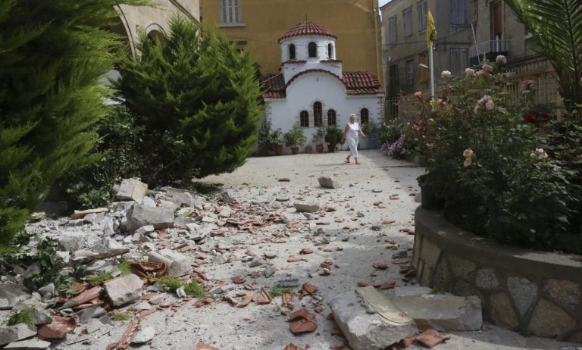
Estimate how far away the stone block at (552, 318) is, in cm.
362.7
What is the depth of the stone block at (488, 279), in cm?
394.1
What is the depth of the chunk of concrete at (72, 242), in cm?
641.8
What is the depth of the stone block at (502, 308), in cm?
385.7
